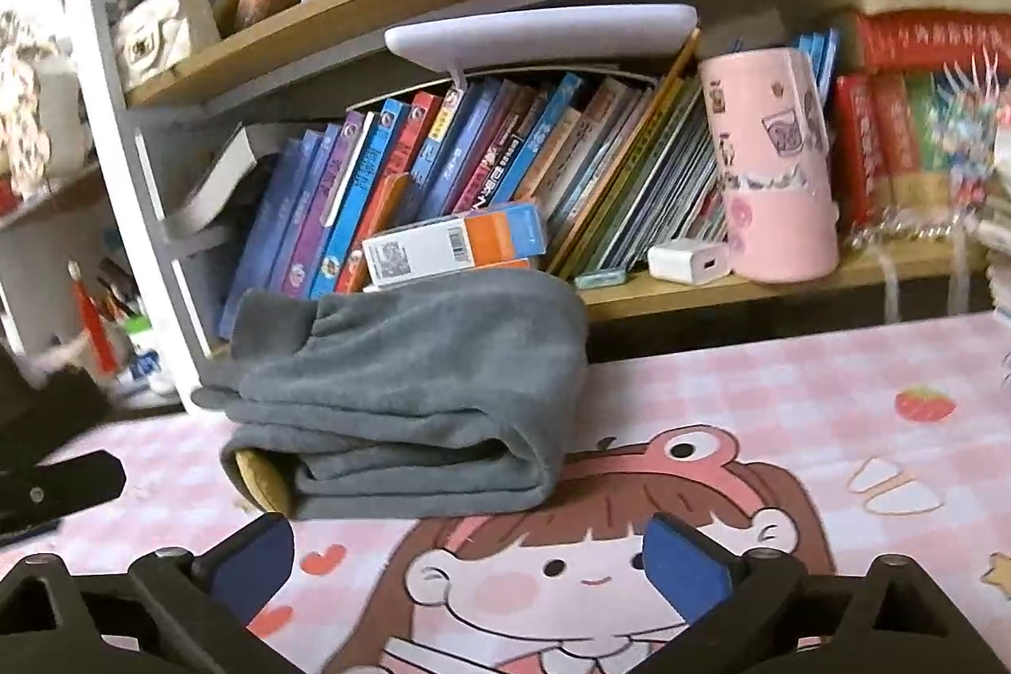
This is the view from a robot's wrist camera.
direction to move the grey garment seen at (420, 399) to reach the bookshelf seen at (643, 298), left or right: right
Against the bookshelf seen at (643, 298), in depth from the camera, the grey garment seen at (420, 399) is closer.
